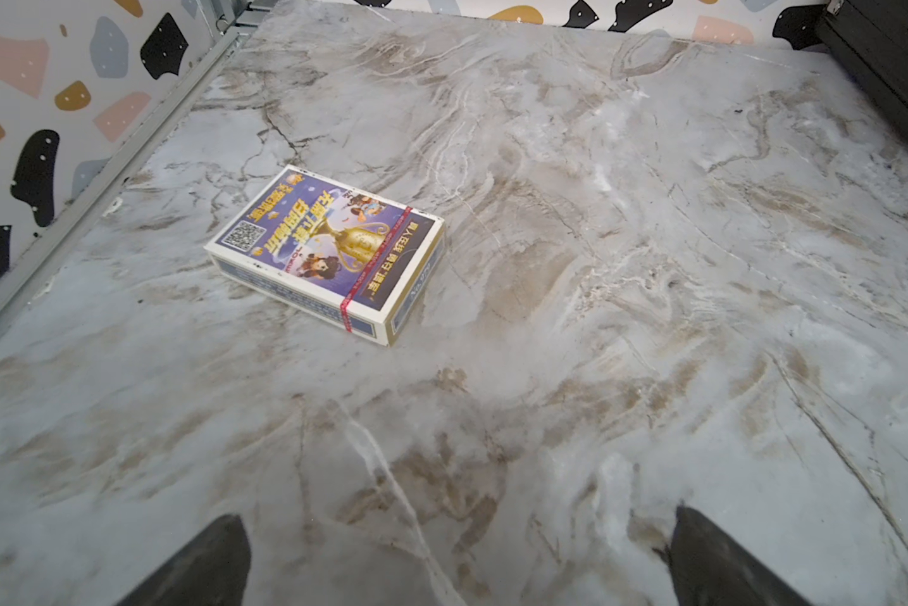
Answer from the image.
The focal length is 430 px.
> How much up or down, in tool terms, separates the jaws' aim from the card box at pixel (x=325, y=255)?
up 0.7 inches
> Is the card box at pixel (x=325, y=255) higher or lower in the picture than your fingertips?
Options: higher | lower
higher
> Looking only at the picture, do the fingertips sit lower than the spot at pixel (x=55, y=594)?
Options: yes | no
no
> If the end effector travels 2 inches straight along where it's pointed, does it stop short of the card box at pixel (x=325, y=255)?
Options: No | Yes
Yes
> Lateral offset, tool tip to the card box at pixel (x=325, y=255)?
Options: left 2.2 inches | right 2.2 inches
left 2.2 inches
